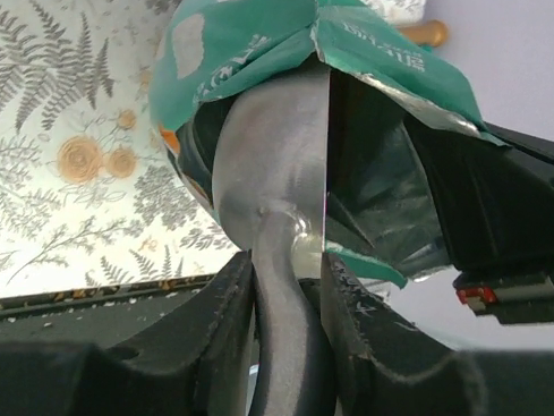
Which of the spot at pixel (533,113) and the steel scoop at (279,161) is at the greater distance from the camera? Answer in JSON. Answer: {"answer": "spot at pixel (533,113)"}
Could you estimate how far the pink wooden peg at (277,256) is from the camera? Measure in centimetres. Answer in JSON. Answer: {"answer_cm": null}
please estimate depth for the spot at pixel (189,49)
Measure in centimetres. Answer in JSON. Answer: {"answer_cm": 17.7}
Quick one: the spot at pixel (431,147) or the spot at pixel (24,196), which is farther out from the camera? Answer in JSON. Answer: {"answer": "spot at pixel (24,196)"}
